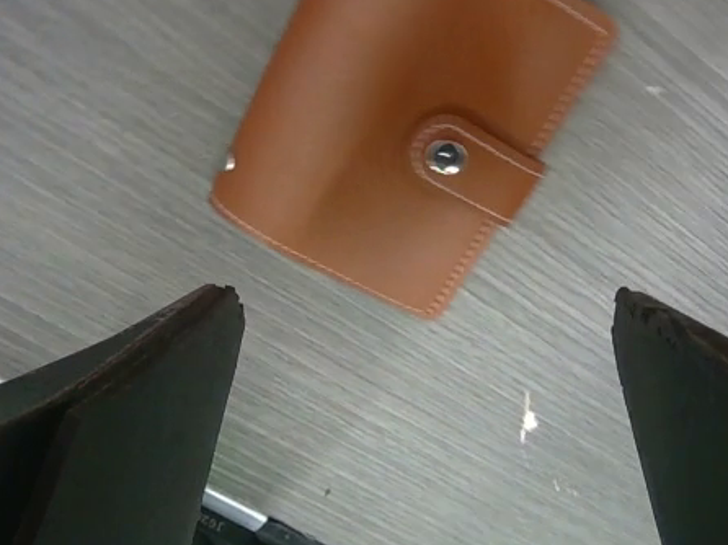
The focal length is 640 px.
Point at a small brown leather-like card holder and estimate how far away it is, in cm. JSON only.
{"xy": [431, 61], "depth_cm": 16.9}
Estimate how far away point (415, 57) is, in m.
0.168
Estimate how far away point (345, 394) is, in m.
0.233
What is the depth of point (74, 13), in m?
0.182
